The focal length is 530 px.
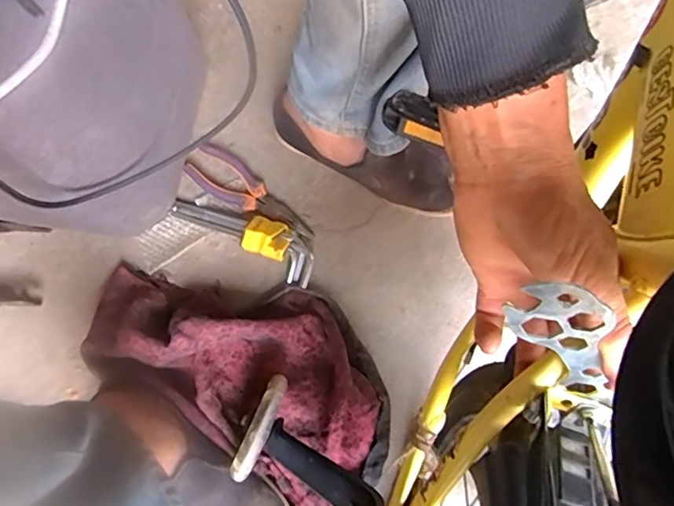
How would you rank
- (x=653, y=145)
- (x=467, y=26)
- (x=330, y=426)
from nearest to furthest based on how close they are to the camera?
(x=467, y=26)
(x=653, y=145)
(x=330, y=426)

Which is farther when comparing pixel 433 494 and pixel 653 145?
pixel 433 494

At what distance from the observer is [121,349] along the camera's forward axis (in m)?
0.567

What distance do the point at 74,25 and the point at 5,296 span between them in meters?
0.405

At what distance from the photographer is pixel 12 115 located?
372mm

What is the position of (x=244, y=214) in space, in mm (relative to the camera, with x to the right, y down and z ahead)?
(-115, -48, 654)

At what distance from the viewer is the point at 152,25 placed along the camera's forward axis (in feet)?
1.667

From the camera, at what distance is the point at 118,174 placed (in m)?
0.513

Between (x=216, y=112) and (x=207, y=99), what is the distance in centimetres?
2.1

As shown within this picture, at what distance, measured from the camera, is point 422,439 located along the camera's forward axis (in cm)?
41.5

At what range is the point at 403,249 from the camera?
0.655 meters

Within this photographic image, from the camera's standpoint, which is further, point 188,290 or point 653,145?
point 188,290

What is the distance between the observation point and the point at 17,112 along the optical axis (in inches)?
14.68

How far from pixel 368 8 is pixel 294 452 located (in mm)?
394

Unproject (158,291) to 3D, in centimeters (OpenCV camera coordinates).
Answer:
(-21.3, 4.6, 62.7)

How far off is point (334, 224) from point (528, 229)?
16.73 inches

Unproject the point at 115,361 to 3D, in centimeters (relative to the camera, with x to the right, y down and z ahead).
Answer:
(-24.8, 12.1, 58.9)

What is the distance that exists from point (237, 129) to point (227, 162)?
56 millimetres

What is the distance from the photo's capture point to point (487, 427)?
31.1 centimetres

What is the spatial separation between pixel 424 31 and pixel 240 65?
53.4 centimetres

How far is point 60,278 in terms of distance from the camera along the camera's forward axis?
665 mm

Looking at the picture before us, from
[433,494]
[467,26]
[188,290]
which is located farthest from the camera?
[188,290]
